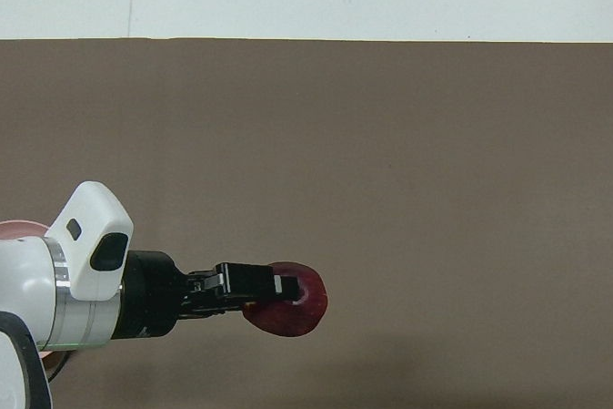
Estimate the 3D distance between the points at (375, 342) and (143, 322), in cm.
40.2
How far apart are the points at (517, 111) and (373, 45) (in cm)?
23.6
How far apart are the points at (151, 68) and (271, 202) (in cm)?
27.5
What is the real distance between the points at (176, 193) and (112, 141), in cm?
12.0
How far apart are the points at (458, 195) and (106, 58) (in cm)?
56.2
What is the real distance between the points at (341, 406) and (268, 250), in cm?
24.4
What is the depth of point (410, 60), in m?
0.929
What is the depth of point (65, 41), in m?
0.928
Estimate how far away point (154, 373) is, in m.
0.857
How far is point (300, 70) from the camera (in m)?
0.927
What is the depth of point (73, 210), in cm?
48.3
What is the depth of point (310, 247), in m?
0.886
